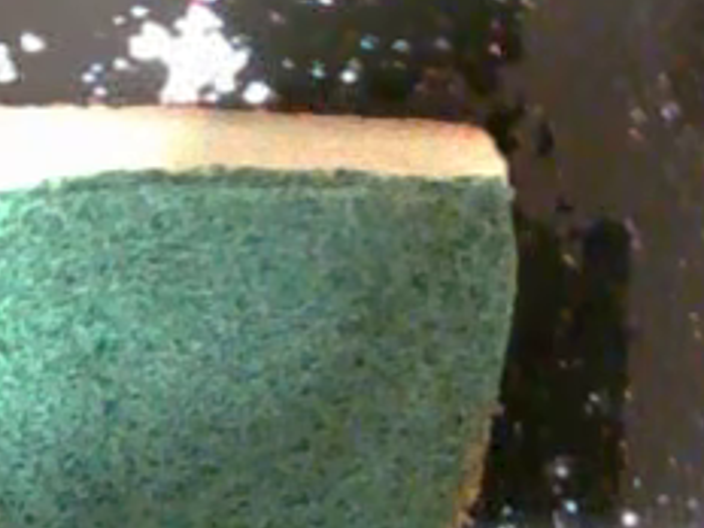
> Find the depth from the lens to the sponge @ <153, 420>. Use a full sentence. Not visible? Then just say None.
In camera coordinates, the sponge @ <153, 420> has a depth of 79 mm.
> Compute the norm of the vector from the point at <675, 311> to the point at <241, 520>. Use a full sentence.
From the point at <675, 311> to the point at <241, 520> it is 50 mm.
